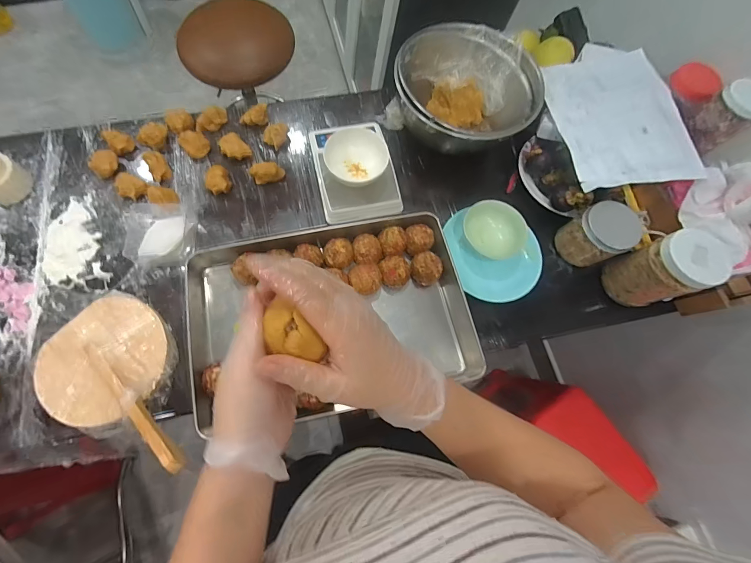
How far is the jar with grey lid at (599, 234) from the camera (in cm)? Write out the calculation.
Opposite edges: (555, 249), (641, 217)
Physical size ≈ 15.7 cm
Size in the image = √((641 − 555)² + (249 − 217)²) = 92 px
Focal length ≈ 360 px
Depth = focal length × physical size ÷ size in the image = 360 × 15.7 ÷ 92 = 61.4 cm
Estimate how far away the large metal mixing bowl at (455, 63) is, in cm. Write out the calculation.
Opposite edges: (394, 85), (544, 85)
Physical size ≈ 29.1 cm
Size in the image = 544 − 394 = 150 px
Depth = focal length × physical size ÷ size in the image = 360 × 29.1 ÷ 150 = 69.8 cm
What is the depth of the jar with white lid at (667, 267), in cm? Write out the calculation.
Opposite edges: (601, 284), (729, 248)
Physical size ≈ 21.2 cm
Size in the image = √((729 − 601)² + (284 − 248)²) = 133 px
Depth = focal length × physical size ÷ size in the image = 360 × 21.2 ÷ 133 = 57.4 cm
